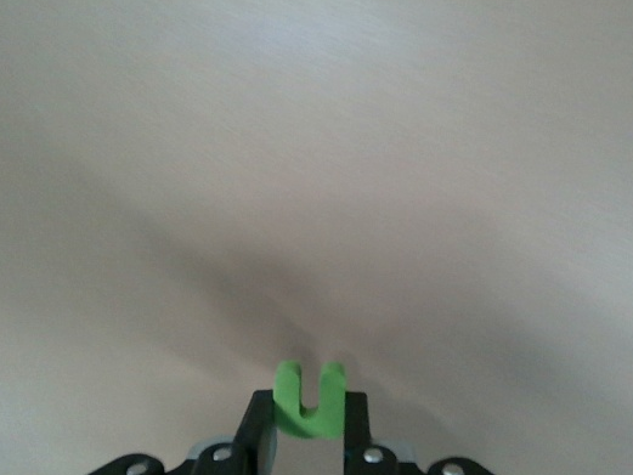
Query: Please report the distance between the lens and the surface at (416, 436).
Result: 0.185 meters.
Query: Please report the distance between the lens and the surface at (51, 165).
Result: 0.178 meters.
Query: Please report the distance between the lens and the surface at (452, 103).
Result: 0.159 meters.
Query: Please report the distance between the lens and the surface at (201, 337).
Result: 0.185 meters.
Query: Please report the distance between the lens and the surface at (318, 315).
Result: 0.179 meters.
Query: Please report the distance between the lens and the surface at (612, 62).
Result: 0.152 meters.
